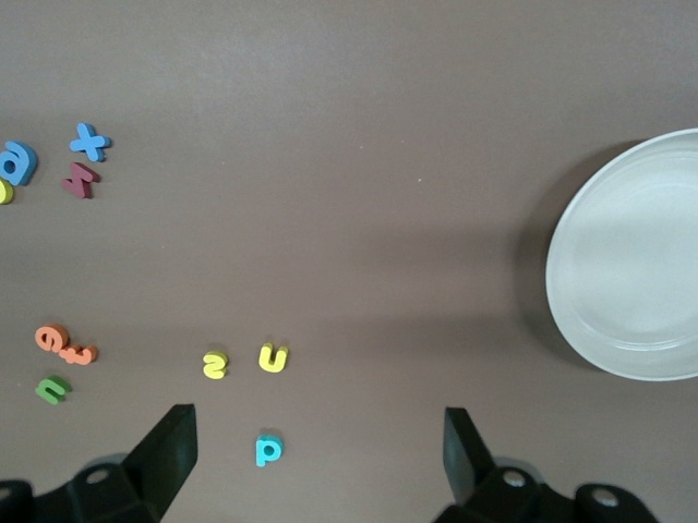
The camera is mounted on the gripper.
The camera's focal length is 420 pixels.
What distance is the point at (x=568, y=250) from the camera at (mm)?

~336 millimetres.

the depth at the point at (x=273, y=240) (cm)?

~35.8 centimetres.

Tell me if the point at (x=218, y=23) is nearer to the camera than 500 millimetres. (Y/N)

Y.

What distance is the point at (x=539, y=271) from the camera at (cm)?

~35.0 centimetres.

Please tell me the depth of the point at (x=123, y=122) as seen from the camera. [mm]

~339 millimetres.

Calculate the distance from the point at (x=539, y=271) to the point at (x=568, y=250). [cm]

~2.9 centimetres.

